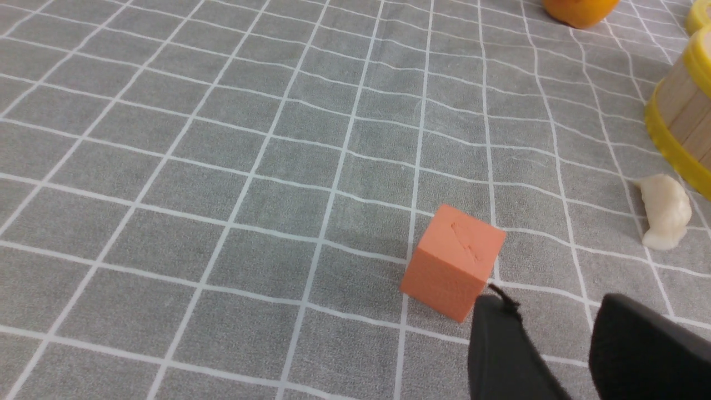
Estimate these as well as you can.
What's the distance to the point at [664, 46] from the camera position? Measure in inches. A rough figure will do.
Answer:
21
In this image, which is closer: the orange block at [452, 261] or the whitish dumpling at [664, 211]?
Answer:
orange block
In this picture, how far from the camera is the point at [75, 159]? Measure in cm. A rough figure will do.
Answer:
27
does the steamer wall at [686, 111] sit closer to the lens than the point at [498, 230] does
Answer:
no
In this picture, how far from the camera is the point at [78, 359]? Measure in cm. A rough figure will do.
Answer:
20
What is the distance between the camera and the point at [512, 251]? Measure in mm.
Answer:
286
